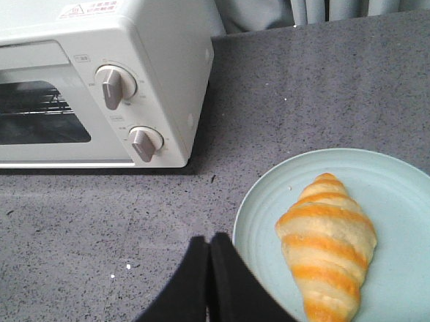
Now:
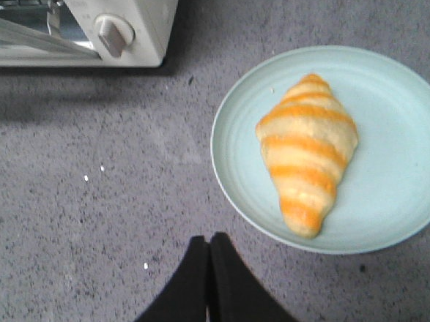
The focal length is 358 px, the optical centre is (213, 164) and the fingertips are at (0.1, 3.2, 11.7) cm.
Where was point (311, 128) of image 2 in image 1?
[329, 229]
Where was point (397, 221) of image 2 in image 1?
out of view
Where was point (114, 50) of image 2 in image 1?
[145, 155]
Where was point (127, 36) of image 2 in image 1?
[157, 144]
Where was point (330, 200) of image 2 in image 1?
[355, 304]
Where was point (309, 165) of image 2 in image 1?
[330, 267]
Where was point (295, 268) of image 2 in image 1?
out of view
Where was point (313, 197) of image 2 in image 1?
[337, 301]
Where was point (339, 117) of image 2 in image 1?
[356, 217]
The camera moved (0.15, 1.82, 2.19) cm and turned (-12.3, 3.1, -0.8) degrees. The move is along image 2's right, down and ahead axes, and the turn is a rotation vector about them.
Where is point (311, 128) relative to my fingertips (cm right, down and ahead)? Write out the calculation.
In image 1: (329, 229)
Lens distortion: small
Without the rotation = (329, 229) rotated by (12.3, -3.1, 0.8) degrees = (306, 152)
Parallax in y = 152 - 128 = 24 px
Pixels from centre = 152 - 164 = -12 px
Depth = (focal length · move down - pixels from centre · move ahead) / parallax = (358 · 1.82 - (-12) · 2.19) / 24 = (651.56 - (-26.28)) / 24 = 677.84 / 24 = 28.2 cm
Right of the camera = (x - centre x) · depth / focal length = (311 - 213) · 28.2 / 358 = 7.7 cm
Down from the camera = (y - centre y) · depth / focal length = (128 - 164) · 28.2 / 358 = -2.8 cm
Offset = (right, down, depth) - fingertips = (7.7, -2.8, 28.2) - (0.1, 3.2, 11.7) = (7.6, -6.0, 16.5) cm
Between the fingers? no
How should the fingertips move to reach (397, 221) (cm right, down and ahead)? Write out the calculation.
In image 1: out of view, so can't triangulate
Depth ≈ 28.3 cm
Right of the camera = (x - centre x) · depth / focal length = (397 - 213) · 28.3 / 358 = 14.5 cm
Down from the camera = (y - centre y) · depth / focal length = (221 - 164) · 28.3 / 358 = 4.5 cm
Offset = (right, down, depth) - fingertips = (14.5, 4.5, 28.3) - (0.1, 3.2, 11.7) = (14.4, 1.3, 16.6) cm
Between the fingers? no
